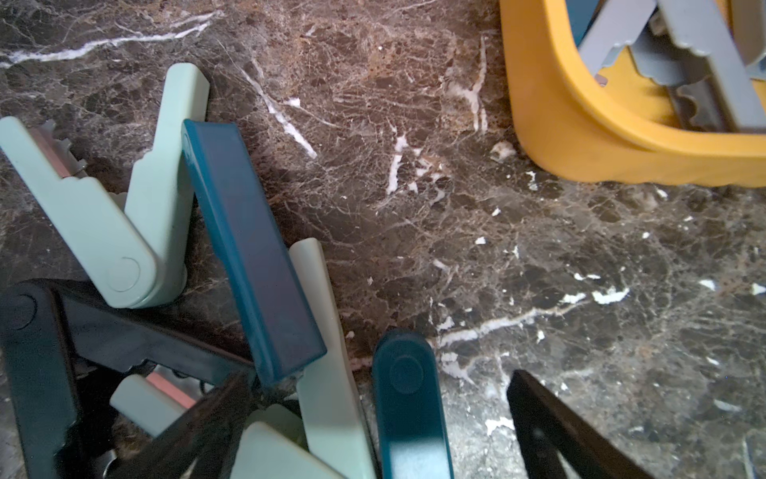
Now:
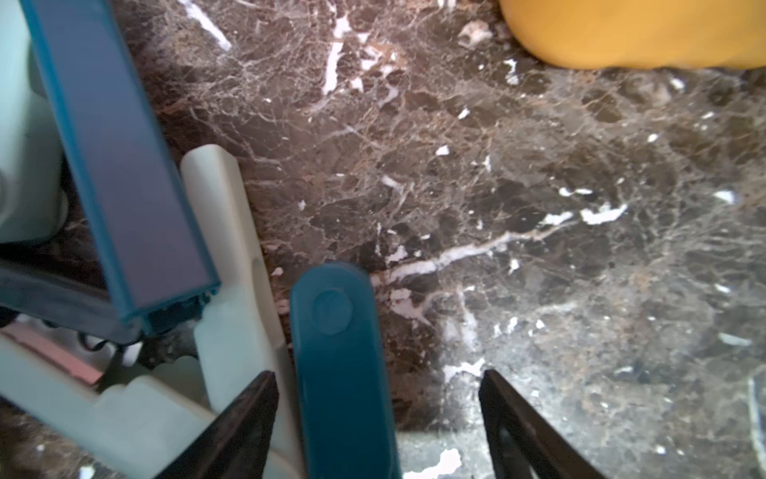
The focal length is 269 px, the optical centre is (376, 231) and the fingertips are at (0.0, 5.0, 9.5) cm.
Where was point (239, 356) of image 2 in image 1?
[332, 409]
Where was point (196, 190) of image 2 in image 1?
[300, 274]
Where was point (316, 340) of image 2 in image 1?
[394, 398]
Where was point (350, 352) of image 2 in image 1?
[421, 409]
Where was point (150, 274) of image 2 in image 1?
[287, 347]
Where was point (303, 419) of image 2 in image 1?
[382, 461]
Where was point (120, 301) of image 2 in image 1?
[269, 368]
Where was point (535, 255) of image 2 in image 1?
[557, 328]
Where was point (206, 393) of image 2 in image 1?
[305, 439]
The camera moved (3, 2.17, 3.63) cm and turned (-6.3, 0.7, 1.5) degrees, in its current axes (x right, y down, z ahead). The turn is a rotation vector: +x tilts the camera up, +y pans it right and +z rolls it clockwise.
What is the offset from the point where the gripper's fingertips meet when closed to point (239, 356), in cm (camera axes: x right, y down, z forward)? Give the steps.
In image 1: (332, 409)
Lens distortion: small
Without the rotation = (332, 409) rotated by (6.3, -0.7, -1.5) degrees = (336, 371)
Shift in x = 336 − 239 = 97 px
Pixels from centre = 336 − 376 = -40 px
Depth = (focal length × move right − pixels from centre × move ahead) / shift = (269 × 3 − (-40) × 3.63) / 97 = (807 − (-145.2)) / 97 = 952.2 / 97 = 9.8 cm
Right of the camera ≈ -5.0 cm
Down from the camera ≈ 4.3 cm
Offset = (right, down, depth) − fingertips = (-5.0, 4.3, 9.8) − (0.0, 5.0, 9.5) = (-5.0, -0.7, 0.3) cm
Would the fingertips close on that exact spot? maybe
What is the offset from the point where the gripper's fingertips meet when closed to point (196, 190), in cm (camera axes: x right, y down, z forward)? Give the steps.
In image 1: (300, 274)
Lens distortion: small
Without the rotation = (300, 274) rotated by (6.3, -0.7, -1.5) degrees = (298, 246)
Shift in x = 298 − 196 = 102 px
Pixels from centre = 298 − 376 = -78 px
Depth = (focal length × move right − pixels from centre × move ahead) / shift = (269 × 3 − (-78) × 3.63) / 102 = (807 − (-283.14)) / 102 = 1090.14 / 102 = 10.7 cm
Right of the camera = (x − centre x) × depth / focal length = (196 − 376) × 10.7 / 269 = -7.2 cm
Down from the camera = (y − centre y) × depth / focal length = (190 − 231) × 10.7 / 269 = -1.6 cm
Offset = (right, down, depth) − fingertips = (-7.2, -1.6, 10.7) − (0.0, 5.0, 9.5) = (-7.2, -6.6, 1.2) cm
Would the fingertips close on that exact spot? no
